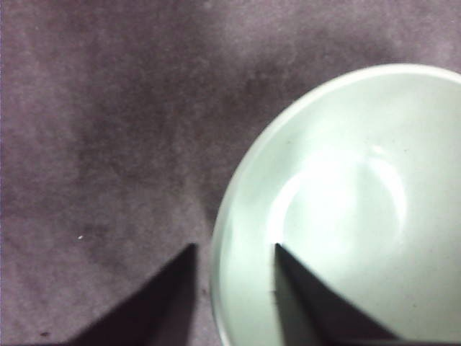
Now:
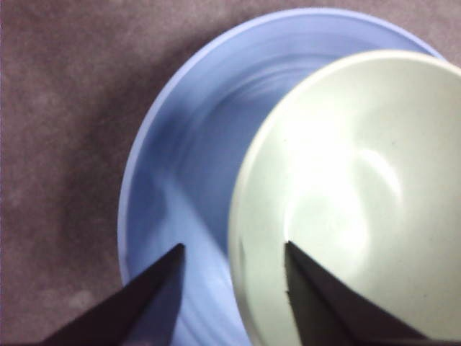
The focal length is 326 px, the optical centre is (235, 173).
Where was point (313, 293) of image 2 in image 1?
on the gripper
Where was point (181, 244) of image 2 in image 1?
on the gripper
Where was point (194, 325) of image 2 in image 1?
out of view
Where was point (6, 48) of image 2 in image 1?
out of view
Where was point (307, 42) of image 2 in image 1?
out of view
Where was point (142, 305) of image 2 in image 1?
on the gripper
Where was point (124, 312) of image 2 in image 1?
on the gripper
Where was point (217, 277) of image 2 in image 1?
out of view
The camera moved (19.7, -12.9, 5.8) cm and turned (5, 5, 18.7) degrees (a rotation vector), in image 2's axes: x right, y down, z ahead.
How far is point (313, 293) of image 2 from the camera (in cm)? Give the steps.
In image 1: it moves with the camera, so can't triangulate
Estimated depth: about 8.7 cm
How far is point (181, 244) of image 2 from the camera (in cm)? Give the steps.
In image 1: it moves with the camera, so can't triangulate
Estimated depth: about 12.0 cm
